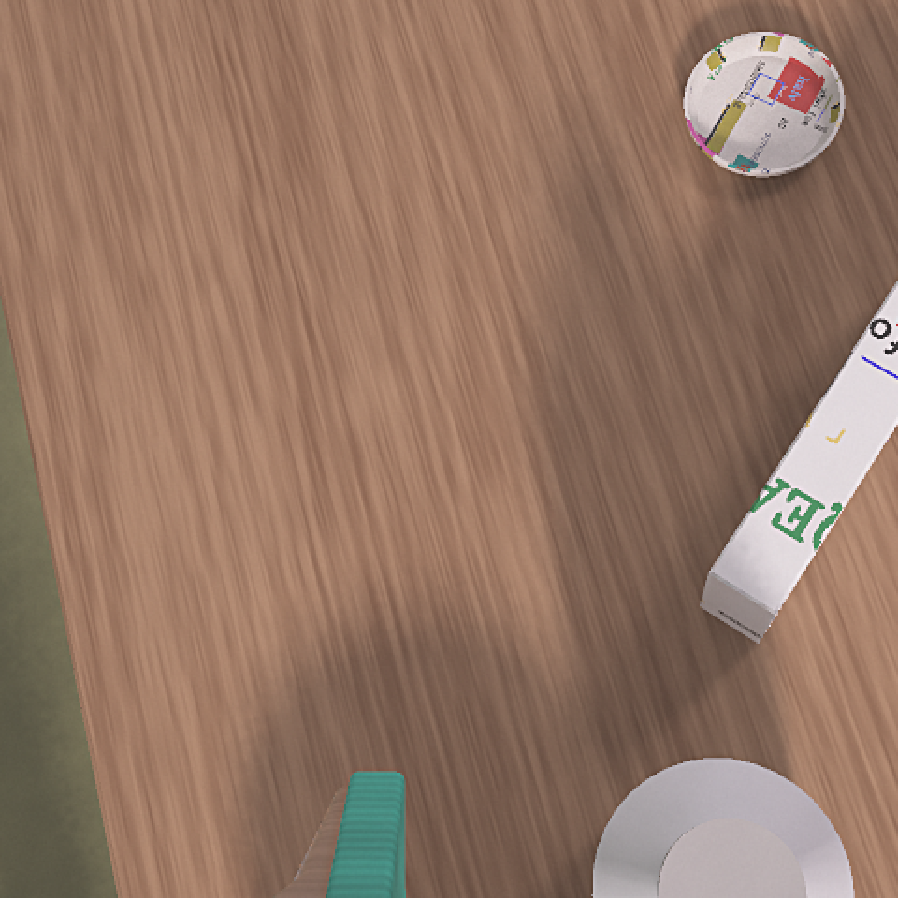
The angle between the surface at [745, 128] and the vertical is 90°.
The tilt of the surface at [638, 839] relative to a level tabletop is 55°.
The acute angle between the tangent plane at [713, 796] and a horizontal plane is 55°.
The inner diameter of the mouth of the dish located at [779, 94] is 5 centimeters.
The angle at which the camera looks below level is 73°.
